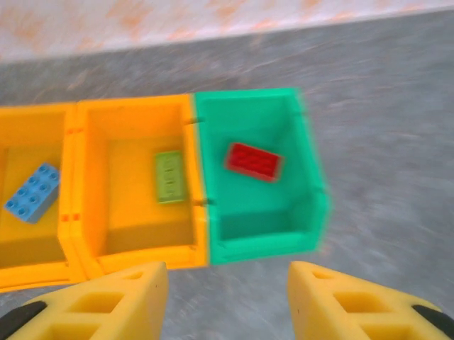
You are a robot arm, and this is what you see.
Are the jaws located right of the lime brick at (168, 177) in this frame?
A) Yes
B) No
A) Yes
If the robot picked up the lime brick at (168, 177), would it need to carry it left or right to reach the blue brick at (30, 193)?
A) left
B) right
A) left
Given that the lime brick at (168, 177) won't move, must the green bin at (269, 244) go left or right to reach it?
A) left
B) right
A) left
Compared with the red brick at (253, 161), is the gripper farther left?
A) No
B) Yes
B) Yes
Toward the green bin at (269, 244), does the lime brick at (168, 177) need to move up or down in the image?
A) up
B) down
B) down
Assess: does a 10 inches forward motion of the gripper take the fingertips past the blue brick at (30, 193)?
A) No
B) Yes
B) Yes
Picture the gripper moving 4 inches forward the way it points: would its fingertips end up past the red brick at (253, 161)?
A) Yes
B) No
B) No
